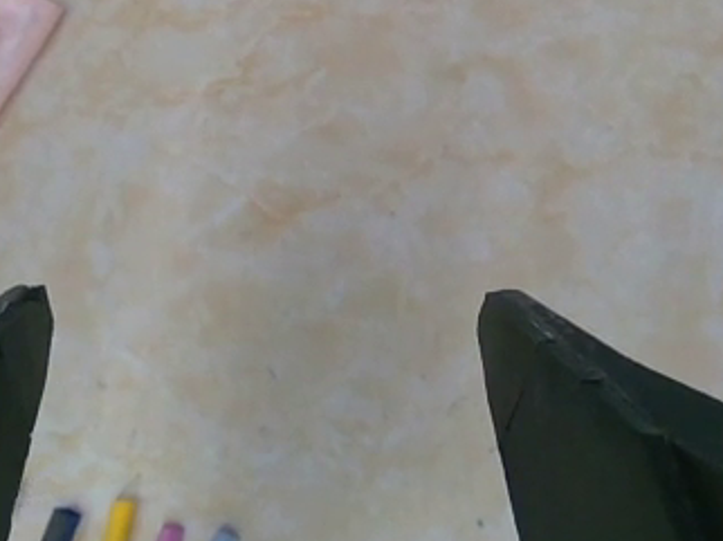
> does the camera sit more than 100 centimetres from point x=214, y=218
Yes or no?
no
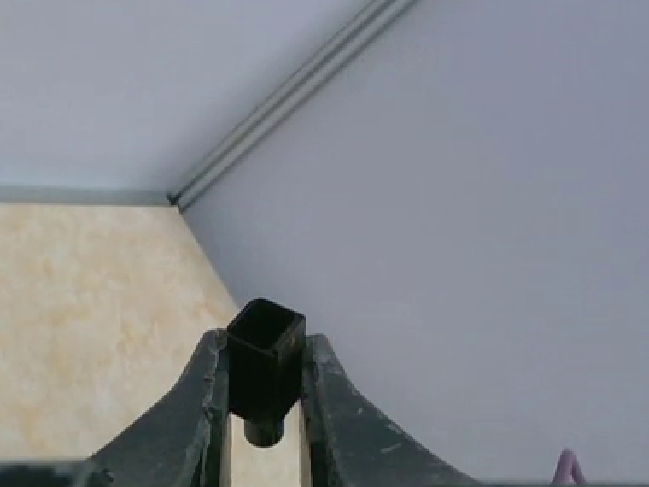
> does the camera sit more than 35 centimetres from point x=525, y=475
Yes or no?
yes
